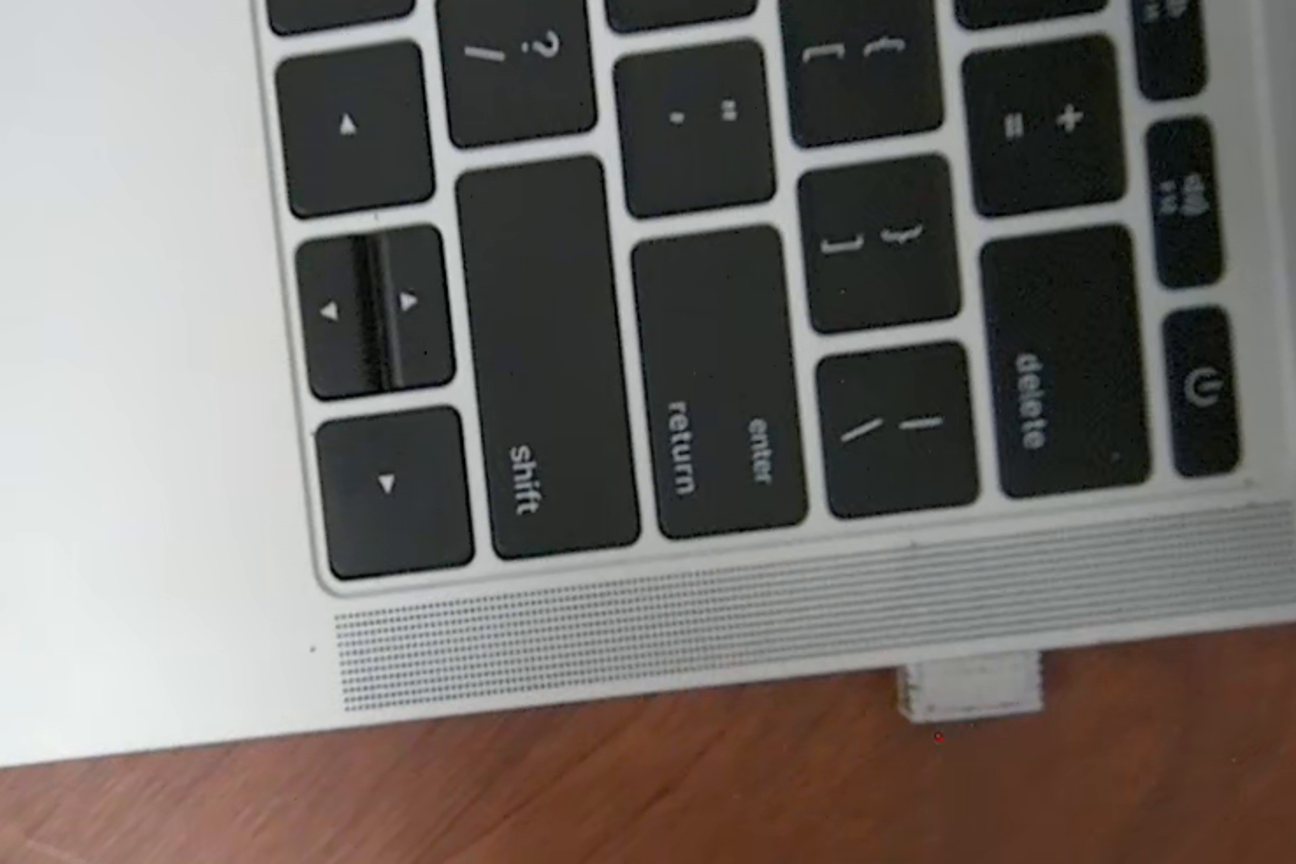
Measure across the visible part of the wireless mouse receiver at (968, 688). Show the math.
Real size ≈ 1.7 cm
Edges: (898, 696), (1043, 680)
Apparent size = sqrt((1043 - 898)^2 + (696 - 680)^2) = 146 px
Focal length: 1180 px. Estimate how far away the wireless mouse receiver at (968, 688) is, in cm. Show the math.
Distance from the camera = focal length * real size / apparent size = 1180 * 1.7 / 146 = 13.7 cm
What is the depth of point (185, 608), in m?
0.140
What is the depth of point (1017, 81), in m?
0.130
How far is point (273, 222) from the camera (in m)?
0.137
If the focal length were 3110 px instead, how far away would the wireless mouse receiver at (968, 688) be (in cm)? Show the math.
Distance from the camera = focal length * real size / apparent size = 3110 * 1.7 / 146 = 36.2 cm
